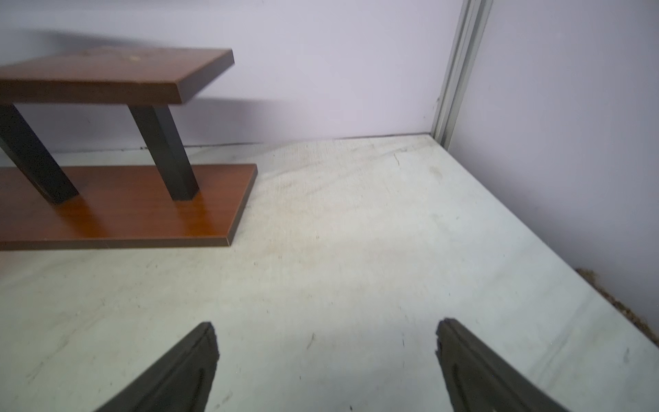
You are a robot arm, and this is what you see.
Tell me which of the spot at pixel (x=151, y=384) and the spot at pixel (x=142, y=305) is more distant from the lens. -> the spot at pixel (x=142, y=305)
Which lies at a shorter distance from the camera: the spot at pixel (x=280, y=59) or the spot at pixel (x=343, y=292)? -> the spot at pixel (x=343, y=292)
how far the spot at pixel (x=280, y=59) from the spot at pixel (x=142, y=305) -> approx. 37.3 cm
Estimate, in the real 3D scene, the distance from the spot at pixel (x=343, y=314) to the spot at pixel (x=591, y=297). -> approx. 23.5 cm
